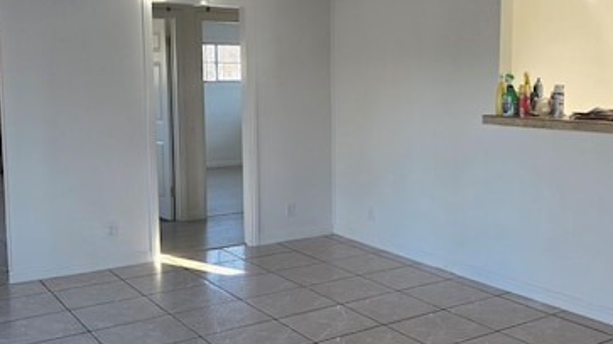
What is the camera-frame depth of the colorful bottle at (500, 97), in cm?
432.4
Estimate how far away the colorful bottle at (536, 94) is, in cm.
423.4
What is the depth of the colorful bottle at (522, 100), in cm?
420.5
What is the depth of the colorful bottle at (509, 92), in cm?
425.8
